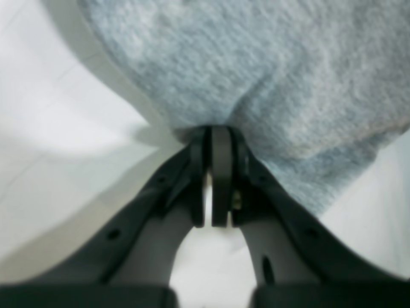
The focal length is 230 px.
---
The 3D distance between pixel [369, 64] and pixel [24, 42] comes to 15.7 cm.
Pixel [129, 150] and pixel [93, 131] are 1.7 cm apart.
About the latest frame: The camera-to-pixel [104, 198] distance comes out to 11.1 cm.
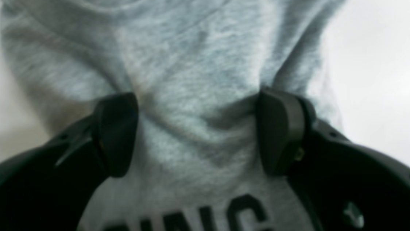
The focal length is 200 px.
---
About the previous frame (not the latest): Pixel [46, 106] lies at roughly 10.0 cm from the camera.
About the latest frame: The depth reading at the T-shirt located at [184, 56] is 10.1 cm.
